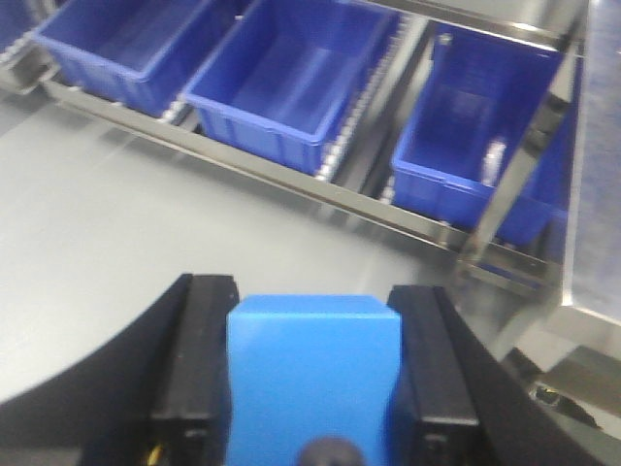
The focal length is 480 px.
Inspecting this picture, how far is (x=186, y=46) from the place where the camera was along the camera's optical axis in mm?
1134

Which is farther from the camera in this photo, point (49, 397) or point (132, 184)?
point (132, 184)

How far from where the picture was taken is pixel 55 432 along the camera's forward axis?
0.061 meters

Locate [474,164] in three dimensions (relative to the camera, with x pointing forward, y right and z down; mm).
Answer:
(1214, 444, -118)

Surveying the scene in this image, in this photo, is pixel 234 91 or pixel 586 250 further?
pixel 234 91

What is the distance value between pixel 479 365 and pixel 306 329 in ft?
0.110

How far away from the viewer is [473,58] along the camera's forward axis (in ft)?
3.582

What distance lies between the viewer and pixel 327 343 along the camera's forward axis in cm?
9.7

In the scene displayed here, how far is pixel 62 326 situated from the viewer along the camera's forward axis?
117.1 cm

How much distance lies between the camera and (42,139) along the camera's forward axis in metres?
1.477

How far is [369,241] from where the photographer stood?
1280 millimetres

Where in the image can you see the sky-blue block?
(311, 374)

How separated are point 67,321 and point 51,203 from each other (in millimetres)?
358

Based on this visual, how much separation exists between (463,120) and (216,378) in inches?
50.78

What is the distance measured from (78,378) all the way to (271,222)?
4.066 feet

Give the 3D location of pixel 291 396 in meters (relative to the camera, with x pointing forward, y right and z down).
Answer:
(0.097, -0.002, 0.037)

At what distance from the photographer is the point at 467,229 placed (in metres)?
1.019

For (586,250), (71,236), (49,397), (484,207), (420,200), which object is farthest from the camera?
(71,236)
